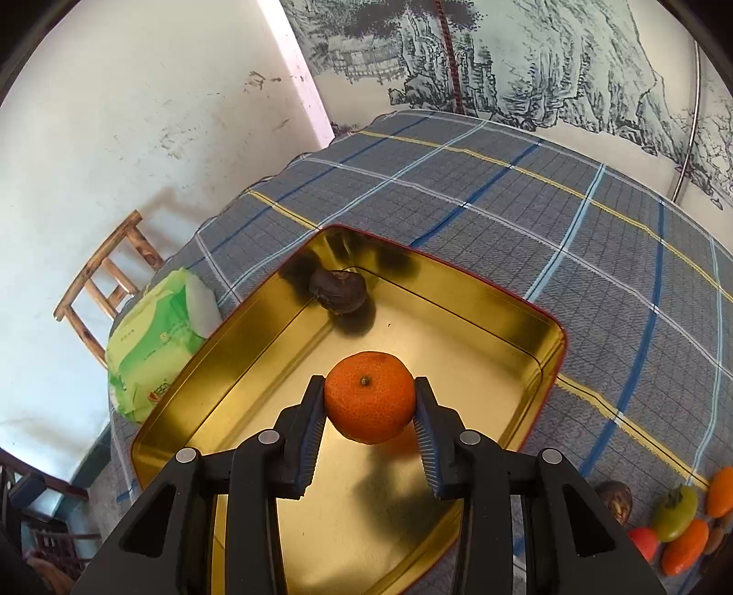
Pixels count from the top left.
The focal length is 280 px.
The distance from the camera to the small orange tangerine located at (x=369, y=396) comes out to 0.103 meters.
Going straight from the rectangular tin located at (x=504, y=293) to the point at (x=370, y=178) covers 0.253 meters.
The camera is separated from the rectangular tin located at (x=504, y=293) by 0.133 meters.
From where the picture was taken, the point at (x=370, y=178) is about 0.322 meters away.
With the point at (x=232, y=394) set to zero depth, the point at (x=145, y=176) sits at 0.377 meters.
